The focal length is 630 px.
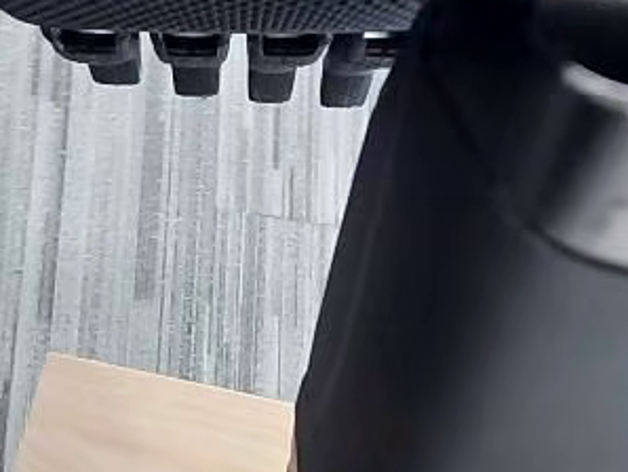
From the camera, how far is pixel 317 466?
6.9 centimetres

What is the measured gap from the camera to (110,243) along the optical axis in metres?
0.736

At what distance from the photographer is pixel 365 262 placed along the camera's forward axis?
0.062 m

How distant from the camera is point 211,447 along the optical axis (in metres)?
0.440

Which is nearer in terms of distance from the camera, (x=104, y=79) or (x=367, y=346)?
(x=367, y=346)

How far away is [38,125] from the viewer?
66.7 centimetres

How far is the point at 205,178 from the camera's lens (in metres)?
0.840

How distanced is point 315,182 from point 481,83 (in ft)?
3.128

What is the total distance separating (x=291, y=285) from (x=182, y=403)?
19.42 inches

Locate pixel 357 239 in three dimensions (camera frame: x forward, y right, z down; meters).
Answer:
(0.066, 0.004, 0.000)

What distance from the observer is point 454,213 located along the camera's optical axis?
2.02 inches

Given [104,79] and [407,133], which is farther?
[104,79]

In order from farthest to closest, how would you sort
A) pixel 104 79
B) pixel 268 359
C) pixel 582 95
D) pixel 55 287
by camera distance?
pixel 268 359 → pixel 55 287 → pixel 104 79 → pixel 582 95

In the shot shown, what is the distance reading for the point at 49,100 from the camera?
674 millimetres

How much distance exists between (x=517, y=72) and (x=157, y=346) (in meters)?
0.782

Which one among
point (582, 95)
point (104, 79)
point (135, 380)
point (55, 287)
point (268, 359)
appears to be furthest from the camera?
point (268, 359)

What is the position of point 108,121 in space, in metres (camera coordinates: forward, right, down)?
(0.730, -0.249, -0.139)

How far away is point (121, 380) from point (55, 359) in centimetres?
12.8

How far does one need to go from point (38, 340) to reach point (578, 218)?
713 mm

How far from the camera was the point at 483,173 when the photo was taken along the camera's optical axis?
0.161 ft

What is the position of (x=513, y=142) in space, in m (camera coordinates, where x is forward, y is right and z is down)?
(0.047, 0.014, -0.007)

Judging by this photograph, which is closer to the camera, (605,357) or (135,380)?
(605,357)
